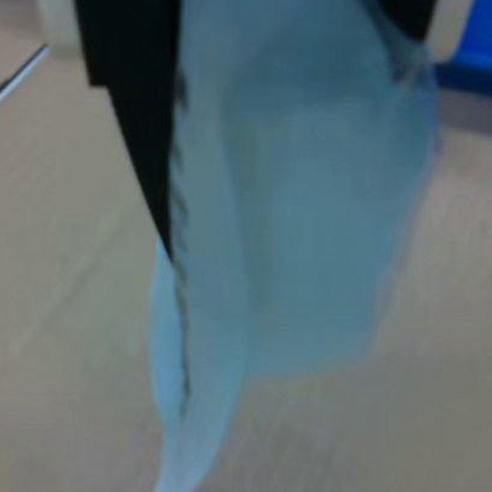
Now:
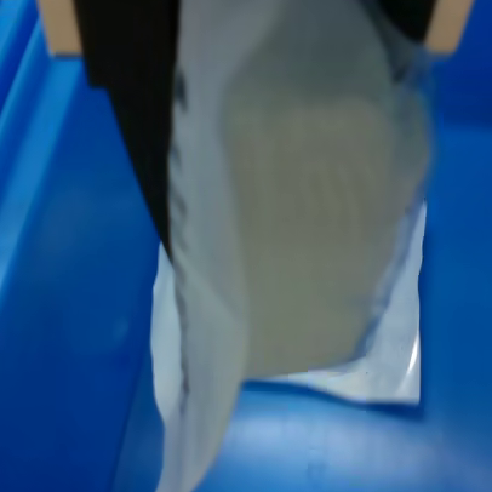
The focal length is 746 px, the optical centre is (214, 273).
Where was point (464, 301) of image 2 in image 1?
out of view
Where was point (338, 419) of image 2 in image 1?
out of view
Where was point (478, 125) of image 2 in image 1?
out of view
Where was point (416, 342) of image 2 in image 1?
out of view
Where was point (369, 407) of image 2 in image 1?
out of view
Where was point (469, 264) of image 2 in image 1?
out of view
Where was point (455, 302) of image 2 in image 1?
out of view
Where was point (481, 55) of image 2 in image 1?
out of view
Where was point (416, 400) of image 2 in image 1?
out of view
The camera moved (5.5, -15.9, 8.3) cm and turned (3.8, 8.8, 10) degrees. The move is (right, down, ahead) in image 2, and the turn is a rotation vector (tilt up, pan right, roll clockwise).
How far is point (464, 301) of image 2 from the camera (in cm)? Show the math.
Same point in image 1: out of view, so can't triangulate
Estimated depth: about 27.2 cm
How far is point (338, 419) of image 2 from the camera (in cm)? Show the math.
Same point in image 1: out of view, so can't triangulate
Estimated depth: about 25.0 cm
